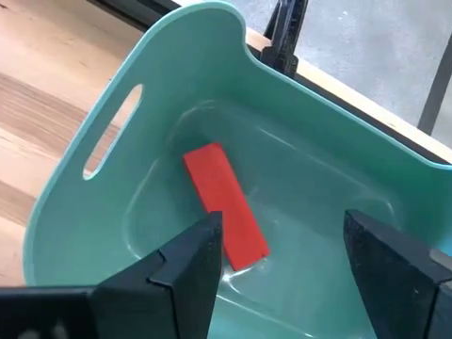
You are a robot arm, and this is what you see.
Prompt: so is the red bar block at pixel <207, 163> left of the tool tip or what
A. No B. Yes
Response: B

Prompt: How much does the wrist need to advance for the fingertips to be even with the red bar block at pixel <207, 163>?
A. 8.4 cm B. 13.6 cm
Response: A

